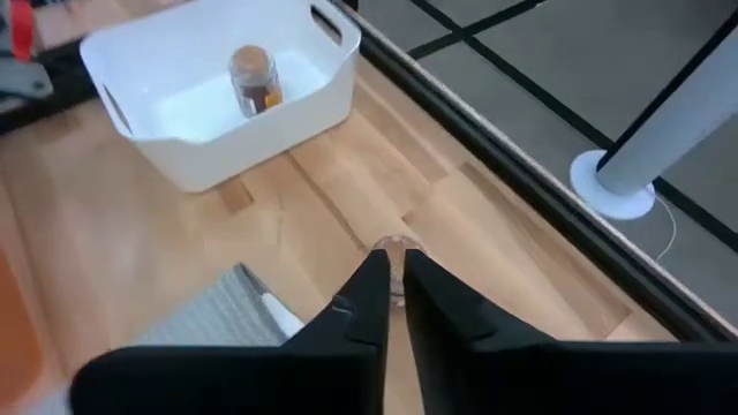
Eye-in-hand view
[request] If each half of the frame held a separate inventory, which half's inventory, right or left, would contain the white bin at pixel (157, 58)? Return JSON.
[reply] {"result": "left"}
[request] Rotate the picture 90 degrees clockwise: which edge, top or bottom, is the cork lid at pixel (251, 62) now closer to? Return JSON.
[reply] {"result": "top"}
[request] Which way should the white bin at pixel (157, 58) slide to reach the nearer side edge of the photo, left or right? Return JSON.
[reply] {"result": "left"}
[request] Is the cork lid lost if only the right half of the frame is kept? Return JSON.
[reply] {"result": "yes"}
